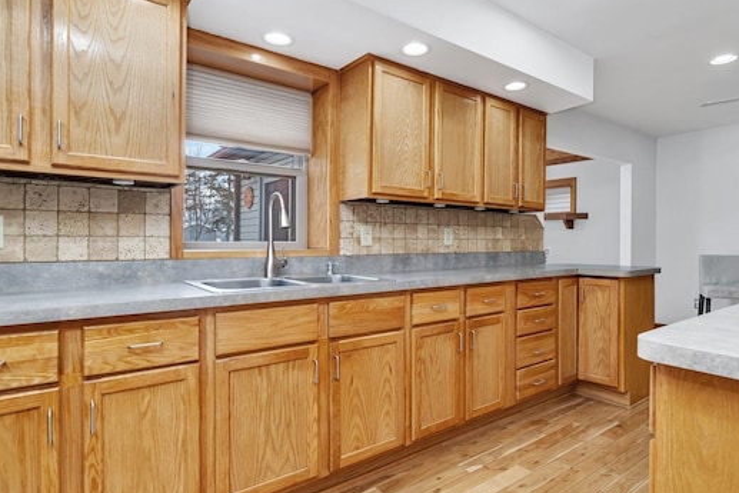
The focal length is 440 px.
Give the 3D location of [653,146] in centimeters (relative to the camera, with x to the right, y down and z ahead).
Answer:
(353, -124, 526)

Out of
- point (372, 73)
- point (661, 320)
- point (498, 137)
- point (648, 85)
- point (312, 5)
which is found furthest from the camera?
point (661, 320)

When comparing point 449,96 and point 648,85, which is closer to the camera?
point 449,96

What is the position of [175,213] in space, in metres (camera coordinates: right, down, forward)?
(-0.89, -0.15, 2.06)

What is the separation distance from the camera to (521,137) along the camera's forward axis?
3089mm

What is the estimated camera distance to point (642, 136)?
16.7ft

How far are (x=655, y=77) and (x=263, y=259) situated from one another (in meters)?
3.29

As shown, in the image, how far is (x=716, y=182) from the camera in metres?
4.84

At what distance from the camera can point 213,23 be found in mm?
2019

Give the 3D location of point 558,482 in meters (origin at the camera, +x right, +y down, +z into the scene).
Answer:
(0.89, 1.11, 2.03)

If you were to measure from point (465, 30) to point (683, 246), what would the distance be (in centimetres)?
452

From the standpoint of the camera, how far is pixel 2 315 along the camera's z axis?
1273 mm

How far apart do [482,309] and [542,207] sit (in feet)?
4.07

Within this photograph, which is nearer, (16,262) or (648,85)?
(16,262)

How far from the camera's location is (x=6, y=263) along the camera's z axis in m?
1.70

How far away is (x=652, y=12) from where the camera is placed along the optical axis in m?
2.37

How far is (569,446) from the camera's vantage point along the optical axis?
238 cm

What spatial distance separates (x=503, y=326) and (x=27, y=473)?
2239 mm

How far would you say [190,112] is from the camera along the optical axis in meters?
2.27

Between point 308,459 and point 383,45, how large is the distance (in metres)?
1.98

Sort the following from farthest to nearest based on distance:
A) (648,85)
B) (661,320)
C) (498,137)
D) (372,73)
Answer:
1. (661,320)
2. (648,85)
3. (498,137)
4. (372,73)

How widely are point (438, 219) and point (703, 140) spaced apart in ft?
13.1

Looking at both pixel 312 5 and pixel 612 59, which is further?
pixel 612 59
